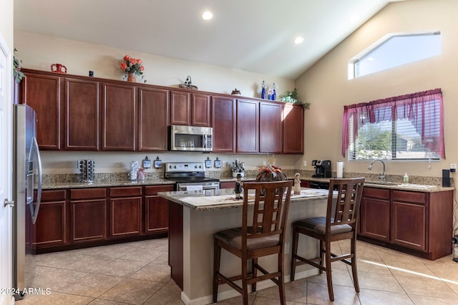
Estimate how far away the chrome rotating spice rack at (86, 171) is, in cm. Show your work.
Edges: (86, 159), (86, 183)
Physical size ≈ 35.5 cm
Size in the image = 183 - 159 = 24 px
Focal length ≈ 270 px
Depth = focal length * physical size / size in the image = 270 * 35.5 / 24 = 399.4 cm
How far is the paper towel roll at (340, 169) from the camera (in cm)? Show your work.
Edges: (340, 160), (339, 178)
Physical size ≈ 32.2 cm
Size in the image = sqrt((340 - 339)^2 + (178 - 160)^2) = 18 px
Depth = focal length * physical size / size in the image = 270 * 32.2 / 18 = 483.0 cm
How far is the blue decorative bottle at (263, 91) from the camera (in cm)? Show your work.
Edges: (264, 80), (262, 99)
Physical size ≈ 38.9 cm
Size in the image = sqrt((264 - 262)^2 + (99 - 80)^2) = 19 px
Depth = focal length * physical size / size in the image = 270 * 38.9 / 19 = 552.8 cm
